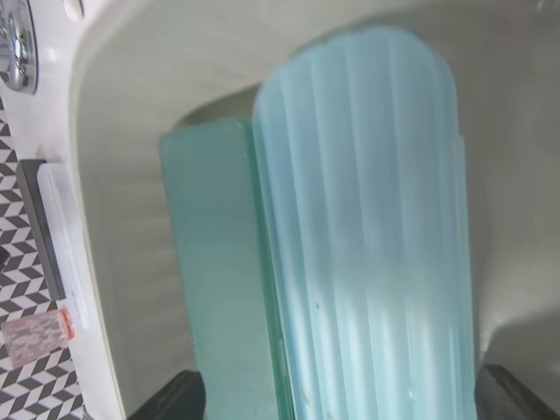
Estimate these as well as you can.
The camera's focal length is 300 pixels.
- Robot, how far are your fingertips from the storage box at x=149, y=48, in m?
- Around 0.117 m to the storage box at x=149, y=48.
